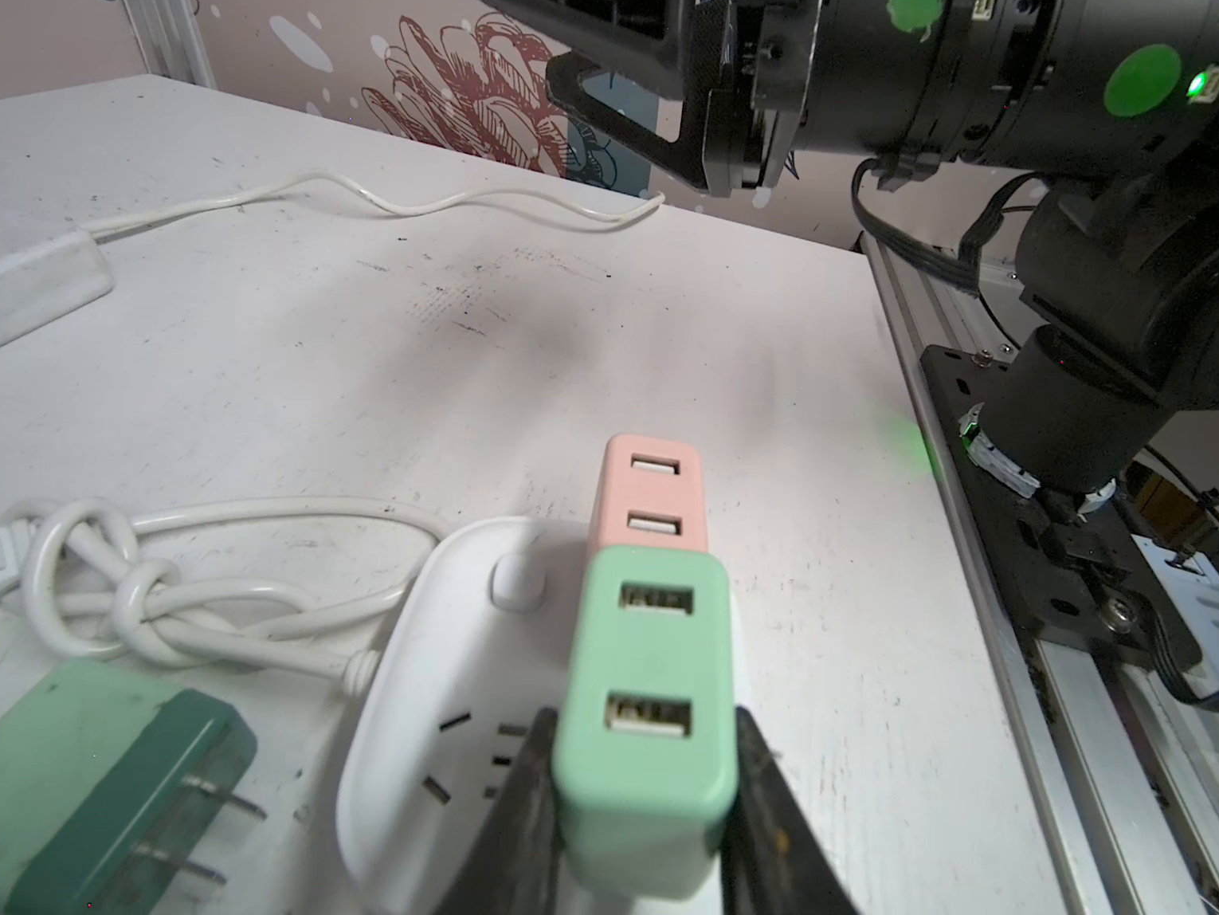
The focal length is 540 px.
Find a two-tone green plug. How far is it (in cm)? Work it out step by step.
Location: (645, 757)
Endpoints: (560, 716), (734, 727)
Size in the image = √((734 − 560)² + (727 − 716)²) = 174 px
Real size ≈ 2.5 cm
Distance from the camera = focal length × real size ÷ size in the image = 540 × 2.5 ÷ 174 = 7.8 cm
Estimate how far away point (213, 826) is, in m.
0.132
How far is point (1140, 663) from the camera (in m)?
0.207
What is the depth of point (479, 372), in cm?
27.5
